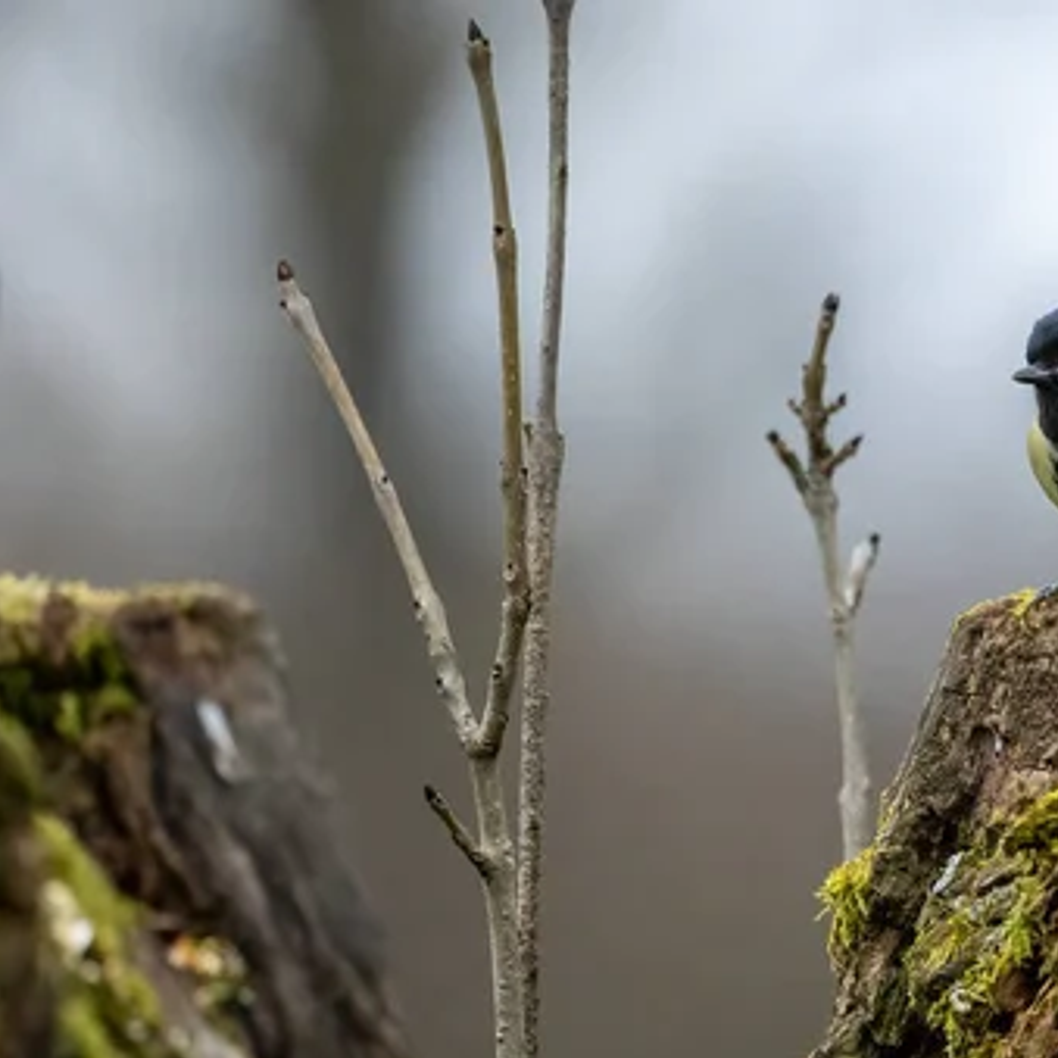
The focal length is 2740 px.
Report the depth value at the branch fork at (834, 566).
84.3 cm

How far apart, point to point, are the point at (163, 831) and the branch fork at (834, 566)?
34.8 cm

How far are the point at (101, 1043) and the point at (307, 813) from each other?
6.0 cm

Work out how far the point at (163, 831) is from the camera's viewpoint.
52.0 cm

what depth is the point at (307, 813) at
52.6 cm

